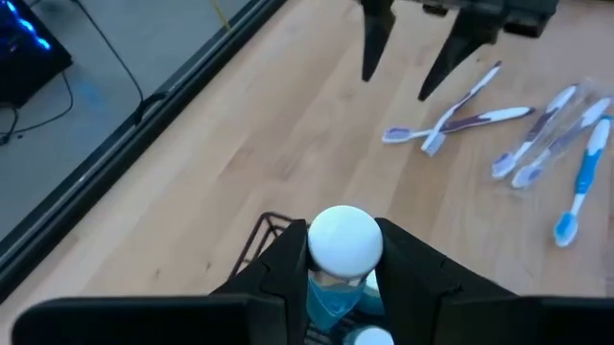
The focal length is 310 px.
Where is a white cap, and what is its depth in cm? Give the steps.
Position in the image: (343, 235)
Edges: (345, 206), (345, 278)
Apparent span = 278 - 206 = 72 px
Real span ~ 2.1 cm
Distance = focal length * real span / apparent span = 310 * 2.1 / 72 = 9.0 cm
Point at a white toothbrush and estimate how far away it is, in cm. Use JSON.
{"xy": [504, 164], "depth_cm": 31.3}
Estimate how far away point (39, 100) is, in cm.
185.9
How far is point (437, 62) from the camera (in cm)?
25.6
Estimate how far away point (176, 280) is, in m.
0.292
